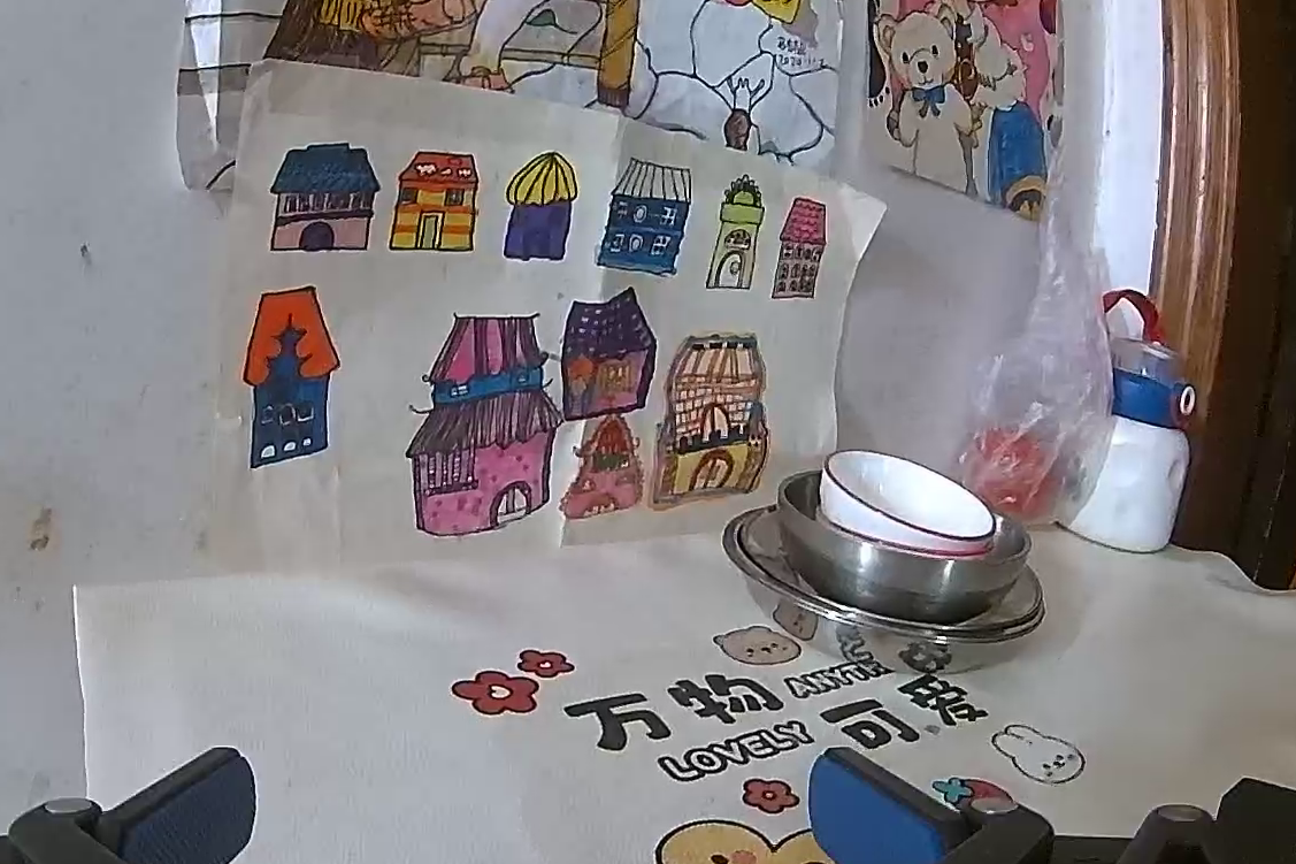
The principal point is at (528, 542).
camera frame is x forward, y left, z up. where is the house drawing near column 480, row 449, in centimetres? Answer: (42.8, 2.4, 5.1)
